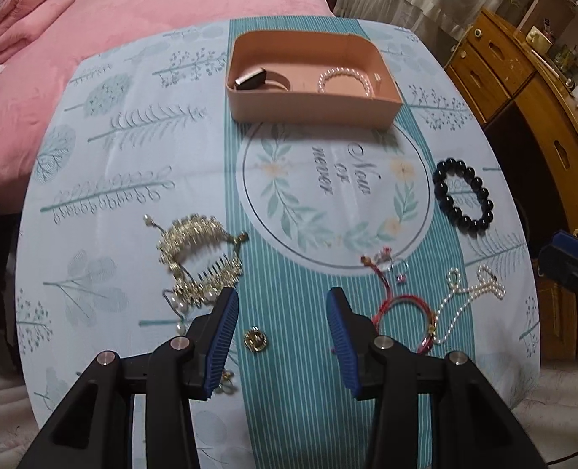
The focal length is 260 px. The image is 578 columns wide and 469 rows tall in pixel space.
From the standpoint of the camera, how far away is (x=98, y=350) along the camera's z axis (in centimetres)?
17.6

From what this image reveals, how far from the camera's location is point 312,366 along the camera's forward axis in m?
0.19

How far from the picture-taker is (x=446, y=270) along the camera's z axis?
22.4cm

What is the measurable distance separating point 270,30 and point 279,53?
0.120 ft

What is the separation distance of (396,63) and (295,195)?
29.0 centimetres

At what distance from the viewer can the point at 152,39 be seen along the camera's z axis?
30.1cm

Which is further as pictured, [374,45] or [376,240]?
[374,45]

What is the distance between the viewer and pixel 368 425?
0.18 meters

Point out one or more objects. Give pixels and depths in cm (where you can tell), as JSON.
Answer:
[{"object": "pearl bracelet", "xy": [345, 81]}, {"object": "watch", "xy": [254, 78], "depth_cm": 24.9}, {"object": "tablecloth", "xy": [121, 161], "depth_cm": 23.1}, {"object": "small gold ring", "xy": [255, 340]}]

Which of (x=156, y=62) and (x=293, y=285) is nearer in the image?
(x=293, y=285)

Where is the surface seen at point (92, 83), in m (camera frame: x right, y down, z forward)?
(-0.310, -0.236, 0.267)

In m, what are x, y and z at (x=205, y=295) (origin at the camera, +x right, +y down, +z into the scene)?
(-0.068, 0.050, 0.200)

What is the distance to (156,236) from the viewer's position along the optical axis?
0.21m

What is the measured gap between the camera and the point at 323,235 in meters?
0.23

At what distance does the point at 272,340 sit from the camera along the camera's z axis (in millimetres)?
196

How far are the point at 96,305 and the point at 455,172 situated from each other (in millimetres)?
414

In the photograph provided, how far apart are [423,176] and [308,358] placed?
0.714ft

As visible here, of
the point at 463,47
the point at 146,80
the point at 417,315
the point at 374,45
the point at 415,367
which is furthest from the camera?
the point at 463,47
